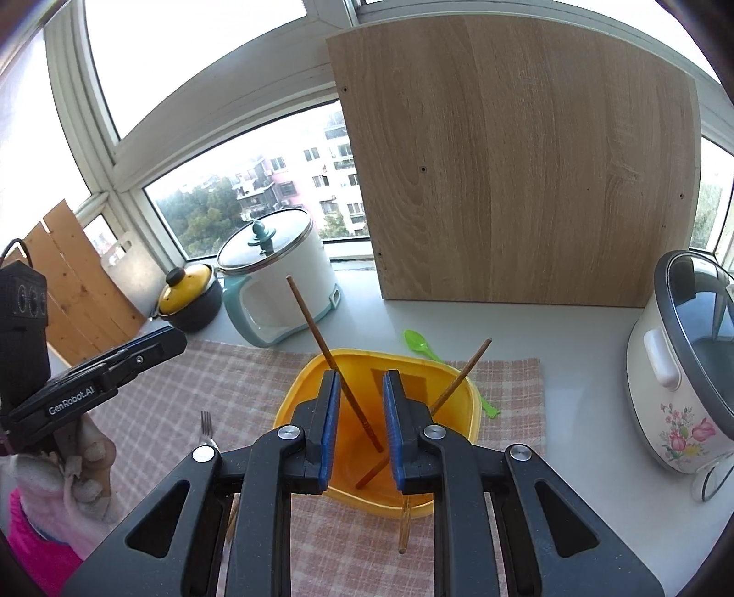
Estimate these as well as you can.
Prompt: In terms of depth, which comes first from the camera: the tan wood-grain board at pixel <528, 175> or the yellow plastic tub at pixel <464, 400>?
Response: The yellow plastic tub

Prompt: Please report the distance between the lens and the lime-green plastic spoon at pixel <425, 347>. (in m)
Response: About 0.379 metres

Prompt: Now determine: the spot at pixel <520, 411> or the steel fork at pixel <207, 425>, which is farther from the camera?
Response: The steel fork at pixel <207, 425>

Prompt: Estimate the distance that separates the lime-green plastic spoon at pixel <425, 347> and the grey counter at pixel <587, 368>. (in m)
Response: About 0.238 metres

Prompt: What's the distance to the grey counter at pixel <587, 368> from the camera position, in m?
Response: About 0.282 metres

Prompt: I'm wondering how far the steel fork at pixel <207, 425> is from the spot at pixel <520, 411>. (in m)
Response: About 0.440 metres

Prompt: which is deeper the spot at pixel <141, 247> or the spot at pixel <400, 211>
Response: The spot at pixel <141, 247>

